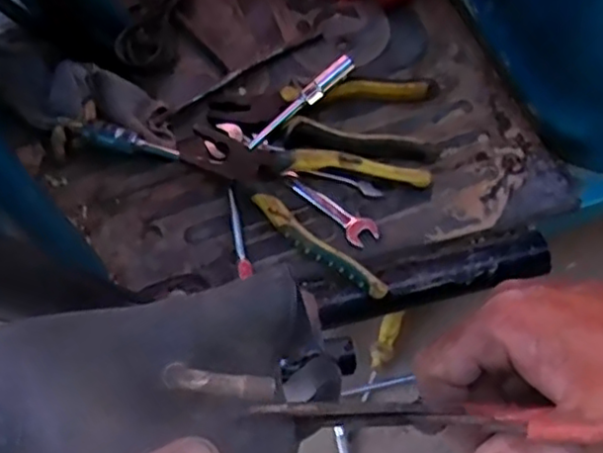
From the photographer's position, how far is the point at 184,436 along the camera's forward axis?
21.6cm

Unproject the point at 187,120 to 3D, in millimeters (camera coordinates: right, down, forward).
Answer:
(-100, -93, 570)

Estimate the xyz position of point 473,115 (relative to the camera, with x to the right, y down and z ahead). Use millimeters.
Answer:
(148, -96, 566)

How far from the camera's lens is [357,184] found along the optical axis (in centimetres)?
53.0

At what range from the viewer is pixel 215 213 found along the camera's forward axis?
0.531 meters

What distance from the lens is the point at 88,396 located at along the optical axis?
20.1 cm

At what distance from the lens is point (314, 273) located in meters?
0.501

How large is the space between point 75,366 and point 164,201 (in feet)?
1.140

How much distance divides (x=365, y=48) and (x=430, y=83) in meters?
0.076

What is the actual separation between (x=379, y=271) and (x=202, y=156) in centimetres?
17.6

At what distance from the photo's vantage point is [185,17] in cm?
61.8

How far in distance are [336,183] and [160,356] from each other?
1.106 feet

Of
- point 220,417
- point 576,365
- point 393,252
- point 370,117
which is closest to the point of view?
point 220,417

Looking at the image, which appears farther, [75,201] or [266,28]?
[266,28]

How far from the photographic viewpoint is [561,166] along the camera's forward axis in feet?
1.781

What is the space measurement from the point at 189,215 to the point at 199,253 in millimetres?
37

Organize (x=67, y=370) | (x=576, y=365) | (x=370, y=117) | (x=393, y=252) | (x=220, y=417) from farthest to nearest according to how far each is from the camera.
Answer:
(x=370, y=117), (x=393, y=252), (x=576, y=365), (x=220, y=417), (x=67, y=370)

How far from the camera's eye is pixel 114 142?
563mm

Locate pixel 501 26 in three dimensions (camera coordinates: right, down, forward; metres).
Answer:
(0.163, -0.163, 0.537)

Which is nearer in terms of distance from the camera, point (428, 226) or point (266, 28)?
point (428, 226)

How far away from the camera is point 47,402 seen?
0.193m

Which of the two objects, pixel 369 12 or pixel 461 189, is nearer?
pixel 461 189

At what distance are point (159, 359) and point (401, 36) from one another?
0.470 meters
